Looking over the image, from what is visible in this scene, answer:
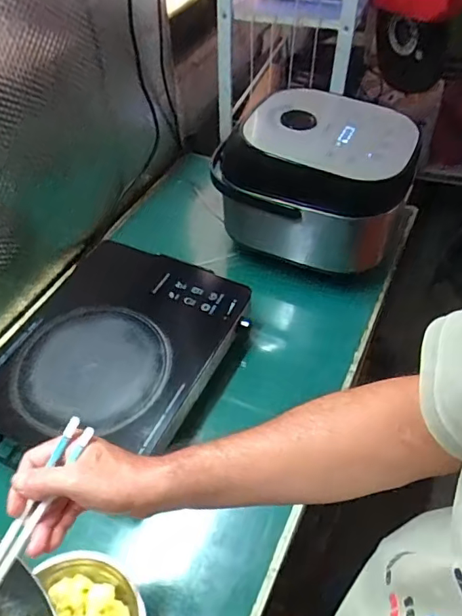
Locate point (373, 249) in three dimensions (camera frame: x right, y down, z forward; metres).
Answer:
(0.255, -0.104, 0.882)

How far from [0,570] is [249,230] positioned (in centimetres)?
67.4

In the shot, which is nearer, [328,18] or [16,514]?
[16,514]

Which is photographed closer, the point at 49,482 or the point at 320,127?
the point at 49,482

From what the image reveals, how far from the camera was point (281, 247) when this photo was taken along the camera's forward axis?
0.937 meters

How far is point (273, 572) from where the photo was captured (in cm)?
61.7

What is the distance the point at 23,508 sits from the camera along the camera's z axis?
16.48 inches

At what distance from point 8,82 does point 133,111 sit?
0.340 meters

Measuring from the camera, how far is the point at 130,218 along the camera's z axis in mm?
1160

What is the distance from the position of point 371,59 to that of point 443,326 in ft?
4.650

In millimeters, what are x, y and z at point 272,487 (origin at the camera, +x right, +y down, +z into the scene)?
(36, 156, 426)

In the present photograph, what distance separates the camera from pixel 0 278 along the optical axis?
89.1cm

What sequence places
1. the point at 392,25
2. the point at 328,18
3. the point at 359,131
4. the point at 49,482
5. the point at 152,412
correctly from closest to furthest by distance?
1. the point at 49,482
2. the point at 152,412
3. the point at 359,131
4. the point at 328,18
5. the point at 392,25

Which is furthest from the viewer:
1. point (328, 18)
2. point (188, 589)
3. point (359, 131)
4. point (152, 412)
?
point (328, 18)

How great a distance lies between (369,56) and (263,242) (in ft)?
3.081

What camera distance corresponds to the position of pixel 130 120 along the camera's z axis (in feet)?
3.602

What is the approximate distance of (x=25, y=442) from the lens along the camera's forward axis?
0.682 m

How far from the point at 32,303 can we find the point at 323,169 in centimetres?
61.1

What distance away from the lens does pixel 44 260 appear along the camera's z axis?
39.05 inches

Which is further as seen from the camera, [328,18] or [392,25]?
[392,25]

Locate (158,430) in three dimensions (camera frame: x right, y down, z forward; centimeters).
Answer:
(-9.9, 16.8, 67.4)

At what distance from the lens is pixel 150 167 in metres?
1.206

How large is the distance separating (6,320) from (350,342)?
70.5cm
